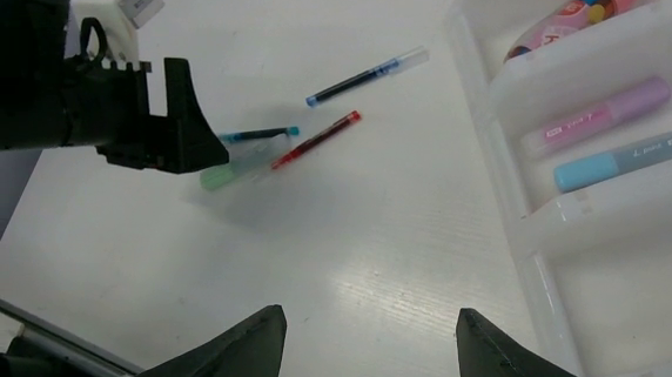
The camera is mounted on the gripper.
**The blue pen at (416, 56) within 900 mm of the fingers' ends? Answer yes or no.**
yes

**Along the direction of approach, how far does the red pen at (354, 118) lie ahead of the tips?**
348 mm

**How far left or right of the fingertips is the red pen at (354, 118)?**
left 31 mm

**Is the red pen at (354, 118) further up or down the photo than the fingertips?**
up

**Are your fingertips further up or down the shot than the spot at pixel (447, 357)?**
up

